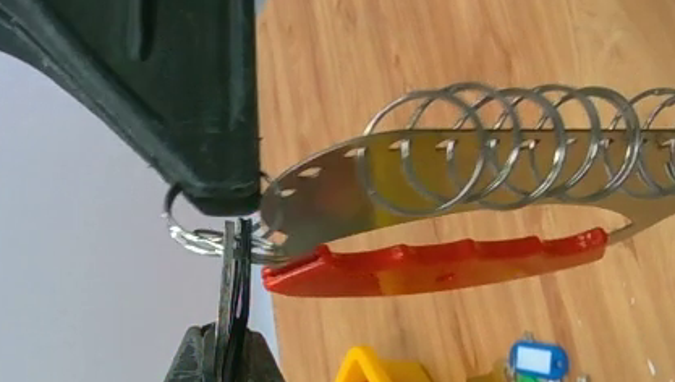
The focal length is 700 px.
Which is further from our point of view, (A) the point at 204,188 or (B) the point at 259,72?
(B) the point at 259,72

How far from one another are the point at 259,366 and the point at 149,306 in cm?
74.6

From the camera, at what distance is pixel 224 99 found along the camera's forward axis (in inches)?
5.45

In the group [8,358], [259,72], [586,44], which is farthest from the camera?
[259,72]

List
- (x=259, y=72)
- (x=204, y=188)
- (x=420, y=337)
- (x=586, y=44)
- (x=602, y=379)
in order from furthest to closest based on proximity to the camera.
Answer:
1. (x=259, y=72)
2. (x=420, y=337)
3. (x=586, y=44)
4. (x=602, y=379)
5. (x=204, y=188)

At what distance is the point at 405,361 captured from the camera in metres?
0.575

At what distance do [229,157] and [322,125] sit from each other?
2.133 ft

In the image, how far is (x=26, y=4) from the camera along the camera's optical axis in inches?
5.55

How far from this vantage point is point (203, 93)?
13.9 cm

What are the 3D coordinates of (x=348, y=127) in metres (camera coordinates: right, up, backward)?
(0.008, 0.063, -0.725)

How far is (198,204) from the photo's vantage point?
137mm

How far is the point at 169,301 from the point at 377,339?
30.6 cm

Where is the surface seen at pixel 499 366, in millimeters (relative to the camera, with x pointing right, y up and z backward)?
(112, -125, -506)

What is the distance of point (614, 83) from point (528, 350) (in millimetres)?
175

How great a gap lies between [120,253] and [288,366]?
248 millimetres

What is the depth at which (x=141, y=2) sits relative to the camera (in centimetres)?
14.4

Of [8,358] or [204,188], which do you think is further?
[8,358]

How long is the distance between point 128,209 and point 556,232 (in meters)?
0.563

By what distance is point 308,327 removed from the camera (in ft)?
2.533

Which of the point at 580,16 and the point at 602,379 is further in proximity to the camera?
the point at 580,16

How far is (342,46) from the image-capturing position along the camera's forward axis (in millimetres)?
752

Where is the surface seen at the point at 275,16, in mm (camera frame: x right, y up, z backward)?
(-83, 219, -912)

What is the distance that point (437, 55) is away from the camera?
60.5 cm
